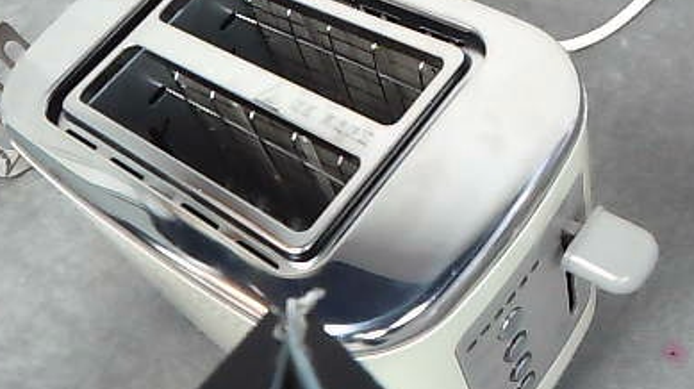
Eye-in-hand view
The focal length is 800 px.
* **end effector to the button axial:** 147 millimetres
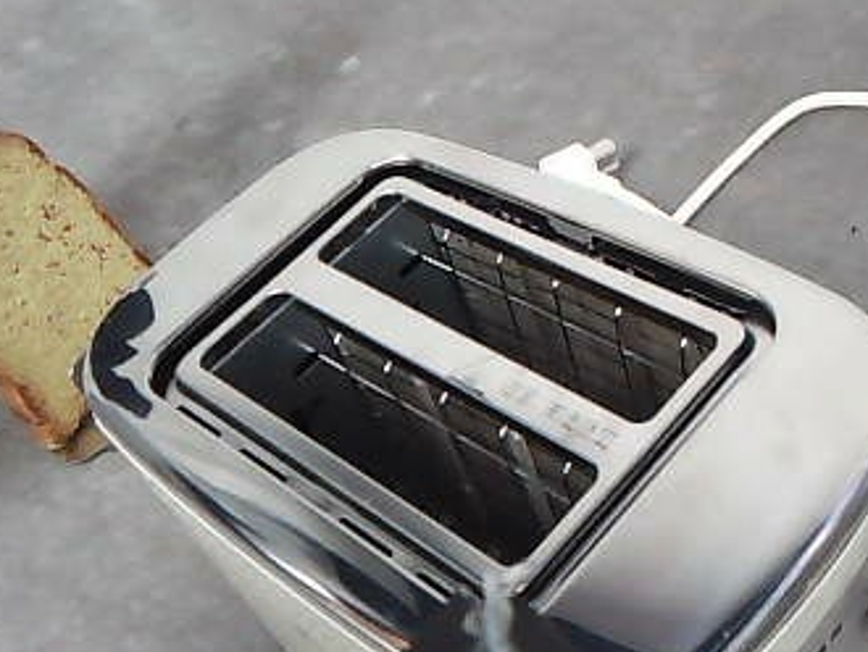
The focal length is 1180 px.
* **end effector to the toaster axial:** 182 millimetres
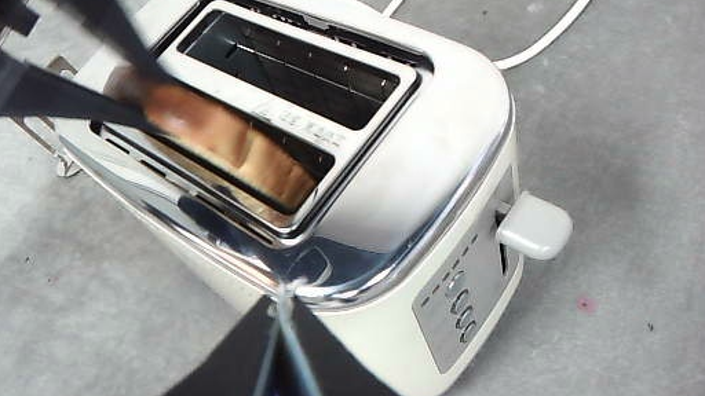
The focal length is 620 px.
* **end effector to the button axial:** 144 millimetres
